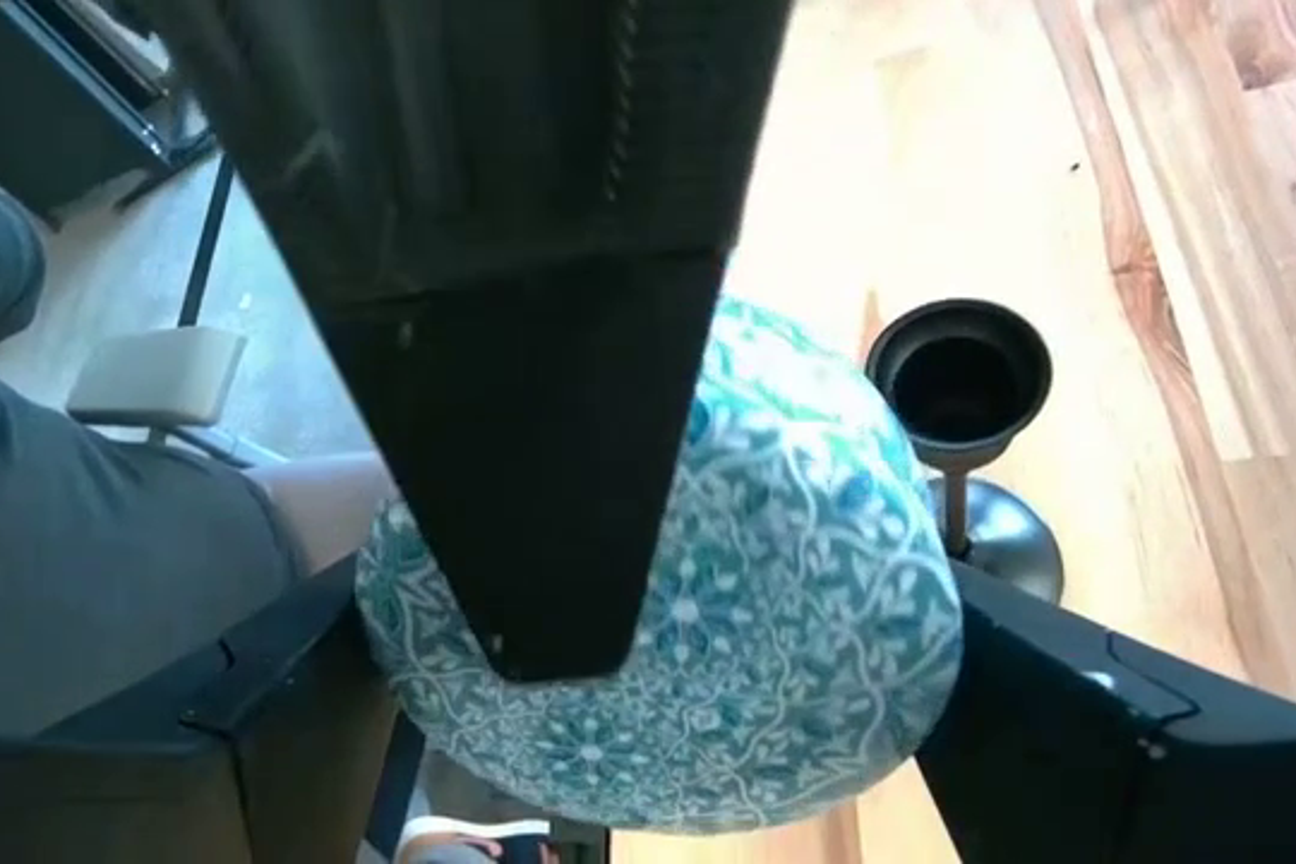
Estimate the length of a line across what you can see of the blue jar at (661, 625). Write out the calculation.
Actual size ≈ 6.2 cm
Edges: (447, 758), (918, 466)
Apparent size = sqrt((918 - 447)^2 + (758 - 466)^2) = 554 px
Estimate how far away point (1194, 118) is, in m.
0.31
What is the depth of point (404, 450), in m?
0.06
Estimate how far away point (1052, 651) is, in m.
0.07
